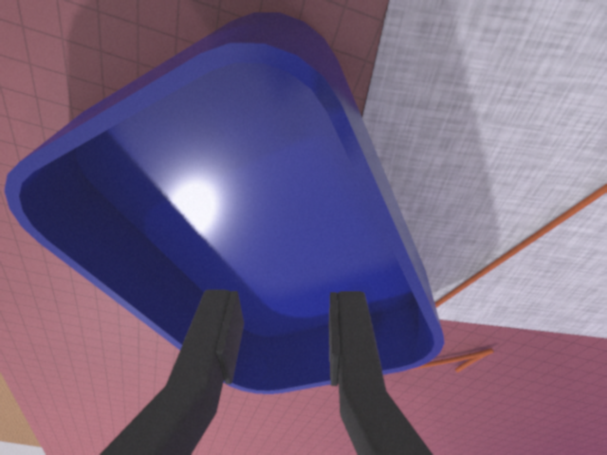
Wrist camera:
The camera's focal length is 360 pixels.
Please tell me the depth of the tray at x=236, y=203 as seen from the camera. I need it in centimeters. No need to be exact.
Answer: The tray at x=236, y=203 sits about 21 cm away.
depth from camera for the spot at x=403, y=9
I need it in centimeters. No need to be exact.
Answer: That's 14 cm.
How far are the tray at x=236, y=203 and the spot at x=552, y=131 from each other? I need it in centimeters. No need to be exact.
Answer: It's about 17 cm.
